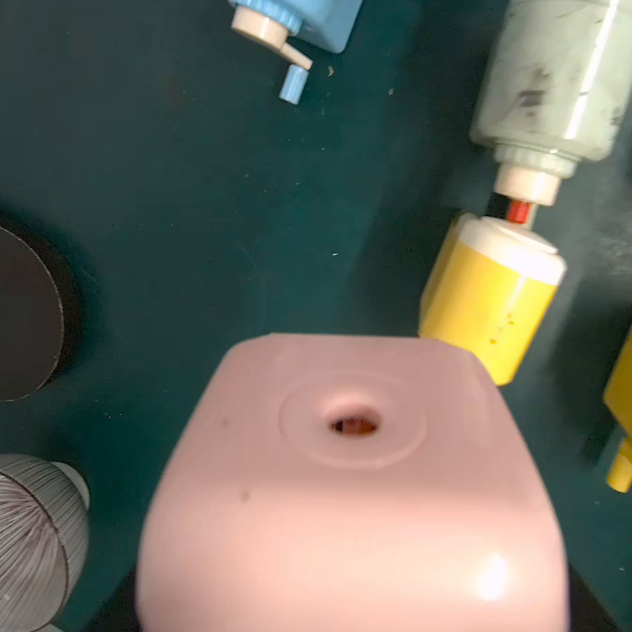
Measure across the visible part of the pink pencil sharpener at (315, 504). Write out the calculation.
Real span ≈ 5.6 cm
Edges: (151, 504), (551, 504)
Span in the image = 551 − 151 = 400 px
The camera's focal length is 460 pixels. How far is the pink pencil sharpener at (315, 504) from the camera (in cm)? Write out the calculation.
Distance from the camera = focal length × real span ÷ span in the image = 460 × 5.6 ÷ 400 = 6.4 cm
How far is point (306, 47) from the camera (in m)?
0.273
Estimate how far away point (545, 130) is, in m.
0.176
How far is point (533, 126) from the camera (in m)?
0.177
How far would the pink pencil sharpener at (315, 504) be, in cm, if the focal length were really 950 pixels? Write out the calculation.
Distance from the camera = focal length × real span ÷ span in the image = 950 × 5.6 ÷ 400 = 13.3 cm
